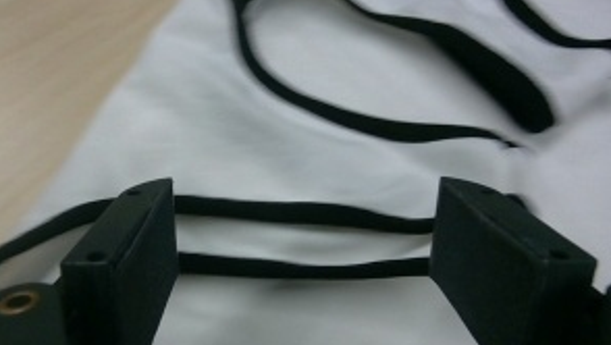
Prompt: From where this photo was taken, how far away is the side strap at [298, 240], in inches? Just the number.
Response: 6.1

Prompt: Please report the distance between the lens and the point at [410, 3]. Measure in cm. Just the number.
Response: 23.3

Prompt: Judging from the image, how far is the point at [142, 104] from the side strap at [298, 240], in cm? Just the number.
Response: 9.3

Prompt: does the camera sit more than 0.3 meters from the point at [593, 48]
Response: nope

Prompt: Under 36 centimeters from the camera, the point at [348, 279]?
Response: yep

